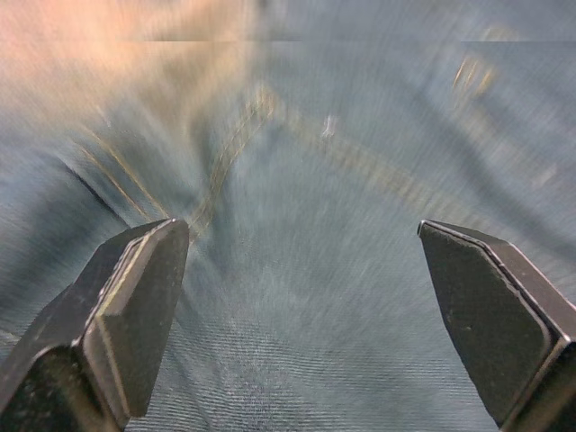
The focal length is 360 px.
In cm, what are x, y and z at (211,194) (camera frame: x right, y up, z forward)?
(-3.5, 1.0, 16.4)

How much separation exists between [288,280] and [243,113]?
0.292 ft

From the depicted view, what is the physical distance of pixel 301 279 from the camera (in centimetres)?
16.4

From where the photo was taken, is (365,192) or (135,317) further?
(365,192)

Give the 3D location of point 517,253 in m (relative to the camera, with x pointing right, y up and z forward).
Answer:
(0.049, -0.008, 0.075)

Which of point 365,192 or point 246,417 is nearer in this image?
point 246,417

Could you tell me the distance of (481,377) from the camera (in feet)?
0.251

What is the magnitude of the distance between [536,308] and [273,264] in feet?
0.370

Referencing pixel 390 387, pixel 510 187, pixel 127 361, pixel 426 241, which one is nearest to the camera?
pixel 127 361

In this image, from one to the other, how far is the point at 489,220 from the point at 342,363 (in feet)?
0.364

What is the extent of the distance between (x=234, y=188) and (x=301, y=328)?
0.233 feet

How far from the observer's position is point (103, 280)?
0.066 meters

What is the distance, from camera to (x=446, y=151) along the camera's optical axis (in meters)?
0.206

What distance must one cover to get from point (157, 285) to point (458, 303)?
0.231ft

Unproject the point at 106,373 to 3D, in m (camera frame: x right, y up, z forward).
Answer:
(-0.031, -0.027, 0.061)

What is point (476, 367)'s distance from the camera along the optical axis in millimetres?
78

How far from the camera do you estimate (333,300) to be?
6.41 inches

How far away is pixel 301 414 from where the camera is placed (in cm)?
13.8

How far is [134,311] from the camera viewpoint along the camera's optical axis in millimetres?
67

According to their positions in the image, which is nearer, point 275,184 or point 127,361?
point 127,361

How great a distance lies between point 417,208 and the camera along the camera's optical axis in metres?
0.189

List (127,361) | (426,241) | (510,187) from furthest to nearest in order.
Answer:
(510,187) > (426,241) > (127,361)
